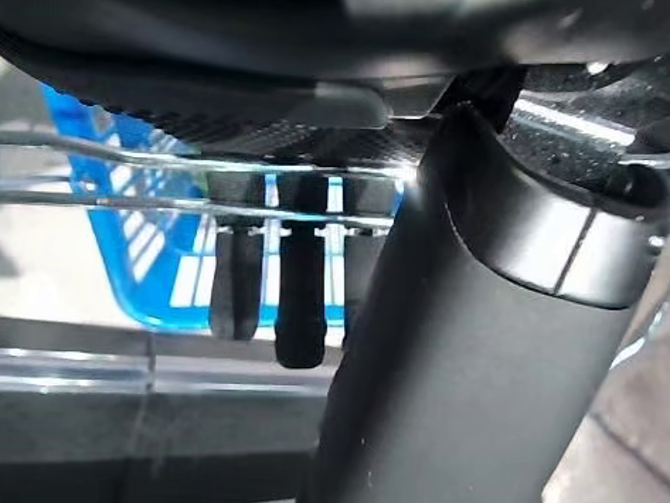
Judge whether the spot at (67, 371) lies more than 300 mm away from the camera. yes
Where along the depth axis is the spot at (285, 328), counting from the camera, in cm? approximately 17.2 cm
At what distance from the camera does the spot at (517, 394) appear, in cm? approximately 6.6 cm
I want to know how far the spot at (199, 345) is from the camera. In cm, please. approximately 74.4 cm
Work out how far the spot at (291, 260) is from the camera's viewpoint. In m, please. approximately 0.173 m
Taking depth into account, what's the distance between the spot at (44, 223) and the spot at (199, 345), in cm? approximately 27.9 cm
